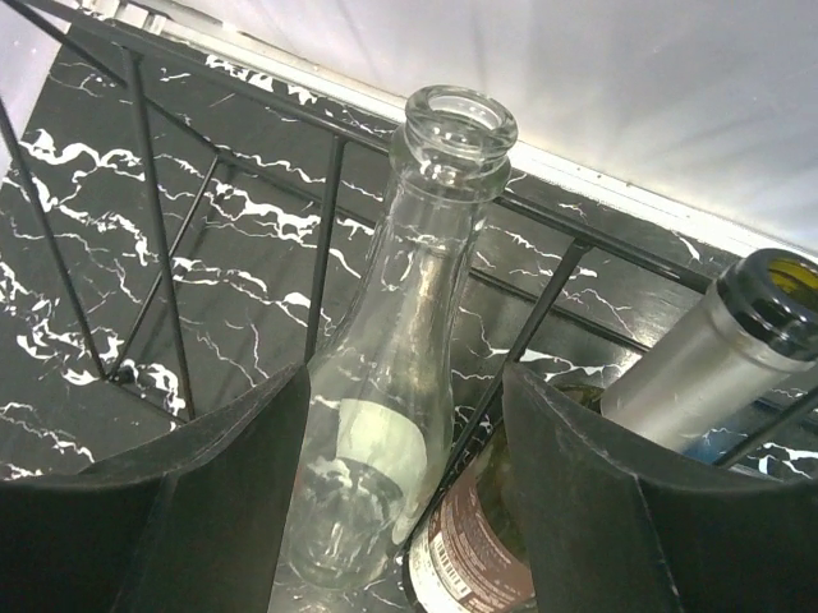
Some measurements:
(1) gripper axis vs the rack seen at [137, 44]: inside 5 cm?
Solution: No.
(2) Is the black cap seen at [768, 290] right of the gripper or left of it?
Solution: Right.
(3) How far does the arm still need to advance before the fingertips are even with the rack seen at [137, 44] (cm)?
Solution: 9.7 cm.
